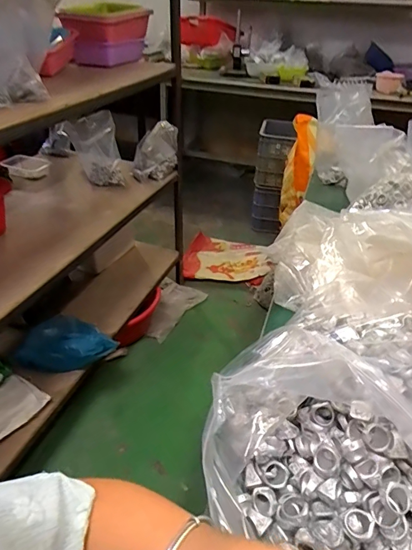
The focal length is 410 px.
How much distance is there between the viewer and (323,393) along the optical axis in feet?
1.511

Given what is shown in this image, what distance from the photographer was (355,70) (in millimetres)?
2434

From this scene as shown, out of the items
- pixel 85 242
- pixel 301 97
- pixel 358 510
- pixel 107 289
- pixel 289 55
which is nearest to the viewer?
pixel 358 510

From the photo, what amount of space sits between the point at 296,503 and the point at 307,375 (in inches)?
5.10

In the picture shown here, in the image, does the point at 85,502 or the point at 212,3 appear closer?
the point at 85,502

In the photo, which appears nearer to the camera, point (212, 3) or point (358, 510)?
point (358, 510)

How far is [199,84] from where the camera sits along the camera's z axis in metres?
2.318

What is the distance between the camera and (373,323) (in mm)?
534

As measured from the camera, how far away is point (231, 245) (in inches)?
83.38

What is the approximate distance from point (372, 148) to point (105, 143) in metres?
0.837

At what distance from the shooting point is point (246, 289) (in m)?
1.914

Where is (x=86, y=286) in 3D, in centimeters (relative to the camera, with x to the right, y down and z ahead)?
(-46.8, 4.7, 159.3)

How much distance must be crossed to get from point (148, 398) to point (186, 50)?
1862mm

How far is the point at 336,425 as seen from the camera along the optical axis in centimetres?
46.7

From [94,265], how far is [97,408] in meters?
0.532

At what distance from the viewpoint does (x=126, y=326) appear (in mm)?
1469

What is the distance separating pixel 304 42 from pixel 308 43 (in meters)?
0.035

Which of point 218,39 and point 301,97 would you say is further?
point 301,97

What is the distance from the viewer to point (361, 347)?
19.13 inches

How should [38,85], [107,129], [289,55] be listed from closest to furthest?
[38,85] < [107,129] < [289,55]

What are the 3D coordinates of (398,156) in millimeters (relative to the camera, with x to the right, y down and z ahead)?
(549, -337, 1159)

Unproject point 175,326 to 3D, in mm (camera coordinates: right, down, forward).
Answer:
(-130, 218, 1712)

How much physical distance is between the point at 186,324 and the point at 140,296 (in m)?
0.302
